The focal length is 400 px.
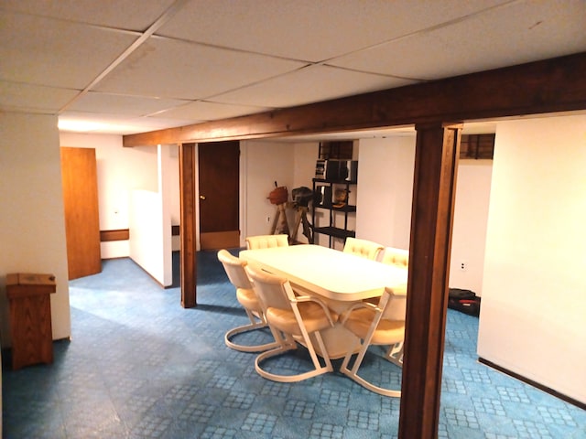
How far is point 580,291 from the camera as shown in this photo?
9.49ft

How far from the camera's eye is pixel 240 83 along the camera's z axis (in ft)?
6.54

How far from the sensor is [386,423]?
2.69 metres

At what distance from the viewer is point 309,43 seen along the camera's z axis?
130cm

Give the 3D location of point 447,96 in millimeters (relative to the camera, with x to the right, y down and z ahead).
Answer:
(672, -537, 1763)

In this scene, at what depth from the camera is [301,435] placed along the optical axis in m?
2.55

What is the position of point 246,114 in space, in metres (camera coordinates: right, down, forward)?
(-0.38, -0.85, 3.30)

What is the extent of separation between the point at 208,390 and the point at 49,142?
8.35 ft

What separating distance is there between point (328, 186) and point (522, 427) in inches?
194

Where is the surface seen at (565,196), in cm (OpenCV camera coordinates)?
(198, -17, 294)

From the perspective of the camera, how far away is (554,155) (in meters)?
2.98

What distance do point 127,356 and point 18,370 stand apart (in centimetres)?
82

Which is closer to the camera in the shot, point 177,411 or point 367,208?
point 177,411

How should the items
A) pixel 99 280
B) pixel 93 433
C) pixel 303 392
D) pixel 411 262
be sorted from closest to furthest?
pixel 411 262 < pixel 93 433 < pixel 303 392 < pixel 99 280

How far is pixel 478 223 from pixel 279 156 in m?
4.52

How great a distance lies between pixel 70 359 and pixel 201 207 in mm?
4442

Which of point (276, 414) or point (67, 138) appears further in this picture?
point (67, 138)

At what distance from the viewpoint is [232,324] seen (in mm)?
4297

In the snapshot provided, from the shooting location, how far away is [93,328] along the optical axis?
412 centimetres

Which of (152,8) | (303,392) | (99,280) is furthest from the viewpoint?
(99,280)

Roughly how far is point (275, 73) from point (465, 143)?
3.68 metres

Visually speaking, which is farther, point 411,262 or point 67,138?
point 67,138

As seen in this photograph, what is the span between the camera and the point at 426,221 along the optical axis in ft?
6.34
